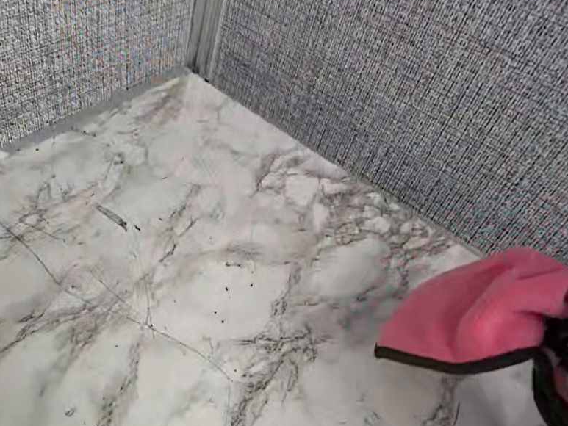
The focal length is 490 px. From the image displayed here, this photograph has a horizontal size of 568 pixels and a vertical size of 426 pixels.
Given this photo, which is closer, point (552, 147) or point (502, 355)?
point (502, 355)

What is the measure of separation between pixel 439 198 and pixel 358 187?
4.89 inches

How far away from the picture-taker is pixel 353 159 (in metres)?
0.755

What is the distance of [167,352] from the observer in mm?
420

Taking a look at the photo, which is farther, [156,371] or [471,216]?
[471,216]

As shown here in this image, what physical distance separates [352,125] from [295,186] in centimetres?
16.1

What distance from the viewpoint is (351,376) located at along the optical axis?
47.4 centimetres

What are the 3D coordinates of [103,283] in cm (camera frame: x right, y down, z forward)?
(-16.8, 6.3, 43.9)

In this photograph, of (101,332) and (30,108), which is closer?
(101,332)

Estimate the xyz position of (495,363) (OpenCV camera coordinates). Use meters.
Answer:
(0.138, 0.097, 0.407)

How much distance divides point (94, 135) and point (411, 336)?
38.8cm

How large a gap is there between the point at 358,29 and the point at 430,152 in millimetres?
171

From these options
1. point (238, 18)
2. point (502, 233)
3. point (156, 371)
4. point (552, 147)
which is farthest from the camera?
point (238, 18)

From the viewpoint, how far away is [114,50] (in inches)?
25.19

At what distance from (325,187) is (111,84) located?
32.5 centimetres

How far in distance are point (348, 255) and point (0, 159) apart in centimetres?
39.5

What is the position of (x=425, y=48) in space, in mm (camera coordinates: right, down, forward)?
(155, -183, 639)

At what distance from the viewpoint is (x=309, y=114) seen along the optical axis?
2.481ft

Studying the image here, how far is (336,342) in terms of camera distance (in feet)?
1.611

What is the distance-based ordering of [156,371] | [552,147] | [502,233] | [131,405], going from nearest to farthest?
1. [131,405]
2. [156,371]
3. [552,147]
4. [502,233]

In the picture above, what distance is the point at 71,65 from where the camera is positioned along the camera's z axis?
58.8 centimetres

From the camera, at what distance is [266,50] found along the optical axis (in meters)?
0.743

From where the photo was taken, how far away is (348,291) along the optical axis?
53.7cm
